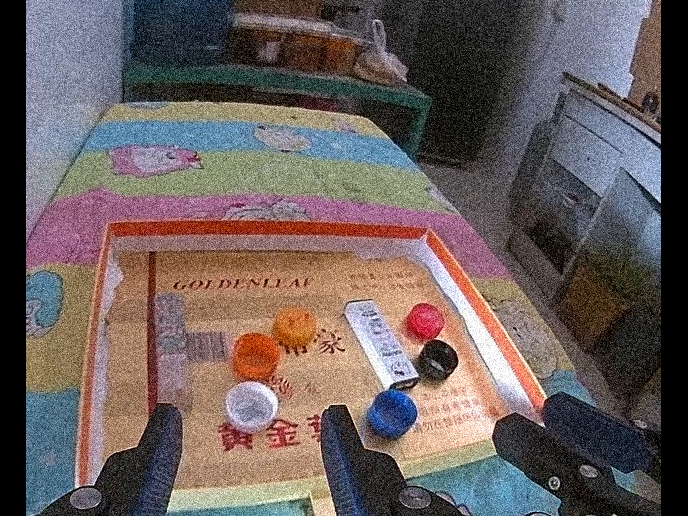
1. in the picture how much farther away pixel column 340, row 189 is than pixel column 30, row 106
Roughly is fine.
From the viewpoint, pixel column 340, row 189 is farther than pixel column 30, row 106 by approximately 214 millimeters.
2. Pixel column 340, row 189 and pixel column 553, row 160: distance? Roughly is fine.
The distance of pixel column 340, row 189 from pixel column 553, row 160 is about 1269 millimeters.
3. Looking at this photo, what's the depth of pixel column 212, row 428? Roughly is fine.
Pixel column 212, row 428 appears at a camera distance of 227 millimeters.
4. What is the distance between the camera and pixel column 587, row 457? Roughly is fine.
Measured from the camera, pixel column 587, row 457 is 121 millimeters away.
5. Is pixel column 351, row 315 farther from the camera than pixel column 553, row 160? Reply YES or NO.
NO
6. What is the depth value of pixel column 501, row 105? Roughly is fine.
Pixel column 501, row 105 has a depth from the camera of 2299 millimeters.
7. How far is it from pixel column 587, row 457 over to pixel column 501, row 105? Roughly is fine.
The segment joining pixel column 587, row 457 and pixel column 501, row 105 has a length of 2529 millimeters.
